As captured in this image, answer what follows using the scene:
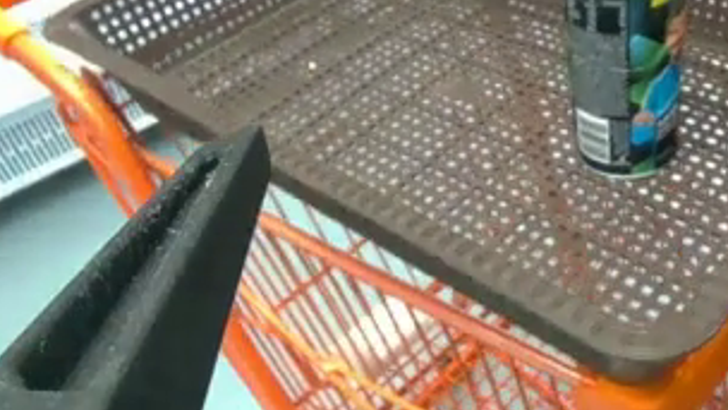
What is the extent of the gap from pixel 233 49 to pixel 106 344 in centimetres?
64.5

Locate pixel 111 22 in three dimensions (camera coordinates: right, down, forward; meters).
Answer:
(-0.195, -0.145, 0.663)

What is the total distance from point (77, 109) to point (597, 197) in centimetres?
38.4

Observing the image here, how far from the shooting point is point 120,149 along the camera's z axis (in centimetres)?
61.5

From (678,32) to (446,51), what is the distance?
0.254 meters

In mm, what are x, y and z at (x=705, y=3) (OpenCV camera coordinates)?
(256, -152, 550)

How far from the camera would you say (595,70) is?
1.382ft

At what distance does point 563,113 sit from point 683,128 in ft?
0.284

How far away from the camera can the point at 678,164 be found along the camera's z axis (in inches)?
18.90

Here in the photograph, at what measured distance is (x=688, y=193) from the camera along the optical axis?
0.460 metres

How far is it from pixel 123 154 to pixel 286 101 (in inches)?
4.94

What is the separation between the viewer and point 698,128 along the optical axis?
19.69 inches

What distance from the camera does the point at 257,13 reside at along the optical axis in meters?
0.734

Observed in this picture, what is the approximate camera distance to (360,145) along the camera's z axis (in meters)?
0.572

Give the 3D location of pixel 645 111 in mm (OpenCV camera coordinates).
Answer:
(164, -55, 434)

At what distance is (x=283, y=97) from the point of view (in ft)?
2.116

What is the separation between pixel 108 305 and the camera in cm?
10.0
